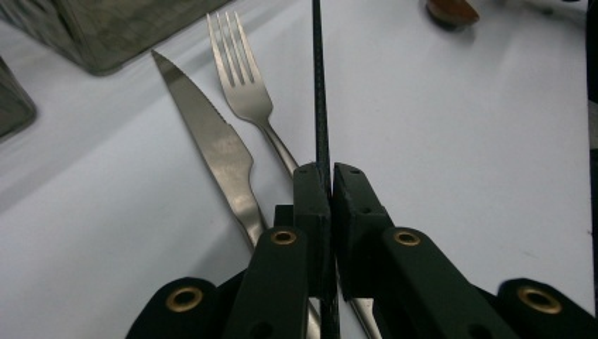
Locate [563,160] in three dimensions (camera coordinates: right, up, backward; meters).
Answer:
(0.167, 0.006, -0.192)

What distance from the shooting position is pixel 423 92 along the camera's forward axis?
206 millimetres

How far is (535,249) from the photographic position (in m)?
0.153

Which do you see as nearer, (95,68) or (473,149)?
(95,68)

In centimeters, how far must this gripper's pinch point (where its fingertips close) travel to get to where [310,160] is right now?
4.8

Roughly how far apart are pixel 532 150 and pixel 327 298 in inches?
7.34

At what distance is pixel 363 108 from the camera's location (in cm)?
18.7

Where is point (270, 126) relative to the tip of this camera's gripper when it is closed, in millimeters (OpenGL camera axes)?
(-25, 30, -50)

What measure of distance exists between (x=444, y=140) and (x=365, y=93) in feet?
0.183

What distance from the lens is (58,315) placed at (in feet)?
0.345

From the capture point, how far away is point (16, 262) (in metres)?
0.112

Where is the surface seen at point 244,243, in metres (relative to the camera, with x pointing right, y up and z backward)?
(-0.023, -0.031, -0.130)

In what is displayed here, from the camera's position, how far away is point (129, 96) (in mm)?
162

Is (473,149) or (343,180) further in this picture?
(473,149)

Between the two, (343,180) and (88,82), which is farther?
(88,82)

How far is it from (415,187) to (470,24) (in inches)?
6.47

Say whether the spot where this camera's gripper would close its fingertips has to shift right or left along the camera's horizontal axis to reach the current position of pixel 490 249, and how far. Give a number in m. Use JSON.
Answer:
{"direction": "right", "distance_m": 0.084}

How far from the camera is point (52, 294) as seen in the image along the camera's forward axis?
10.8cm

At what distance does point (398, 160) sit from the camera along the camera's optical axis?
169mm

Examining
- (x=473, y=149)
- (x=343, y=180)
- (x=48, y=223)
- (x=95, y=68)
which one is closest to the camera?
(x=343, y=180)

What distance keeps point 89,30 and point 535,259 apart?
0.242m

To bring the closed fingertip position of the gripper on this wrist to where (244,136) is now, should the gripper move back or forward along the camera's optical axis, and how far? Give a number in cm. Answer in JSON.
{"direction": "forward", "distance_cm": 4.6}

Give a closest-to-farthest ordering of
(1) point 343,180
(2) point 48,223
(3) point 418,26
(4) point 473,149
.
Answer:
(1) point 343,180 → (2) point 48,223 → (4) point 473,149 → (3) point 418,26

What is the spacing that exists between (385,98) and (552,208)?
112mm

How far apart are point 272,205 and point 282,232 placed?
6.9 centimetres

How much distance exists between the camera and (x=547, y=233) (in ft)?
0.523

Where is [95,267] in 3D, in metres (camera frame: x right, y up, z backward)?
(-0.077, -0.037, -0.115)
